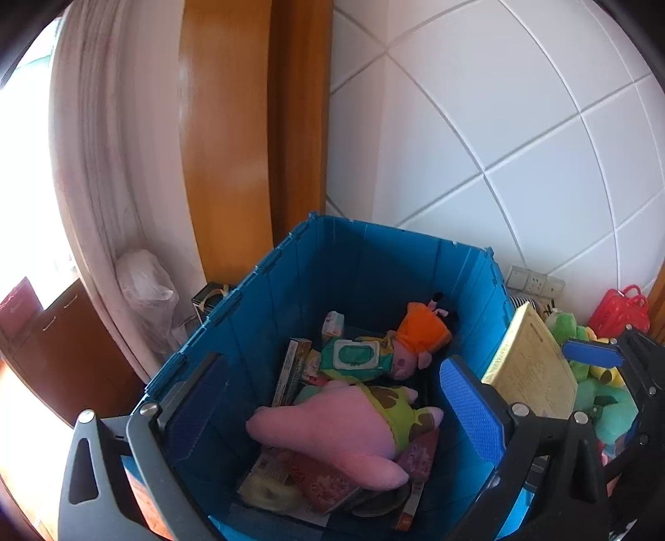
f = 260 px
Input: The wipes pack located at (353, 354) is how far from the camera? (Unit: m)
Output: 0.514 m
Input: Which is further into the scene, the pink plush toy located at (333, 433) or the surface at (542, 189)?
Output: The surface at (542, 189)
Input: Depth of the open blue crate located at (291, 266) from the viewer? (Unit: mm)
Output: 460 mm
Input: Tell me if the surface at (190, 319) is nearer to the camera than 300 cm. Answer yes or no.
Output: Yes
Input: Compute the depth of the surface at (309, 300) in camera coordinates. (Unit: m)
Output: 0.556 m
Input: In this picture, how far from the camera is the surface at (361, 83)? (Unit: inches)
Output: 20.4 in
